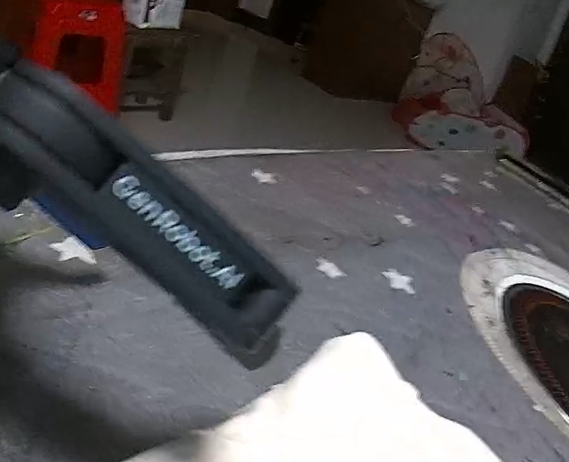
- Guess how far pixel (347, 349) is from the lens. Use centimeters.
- 25.5 centimeters
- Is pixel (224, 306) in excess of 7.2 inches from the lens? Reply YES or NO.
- NO
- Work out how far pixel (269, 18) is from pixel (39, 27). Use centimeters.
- 332.9 centimeters
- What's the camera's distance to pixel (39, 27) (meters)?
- 1.701 meters
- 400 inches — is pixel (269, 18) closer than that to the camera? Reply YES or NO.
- YES
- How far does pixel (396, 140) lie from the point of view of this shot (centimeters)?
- 342.9 centimeters
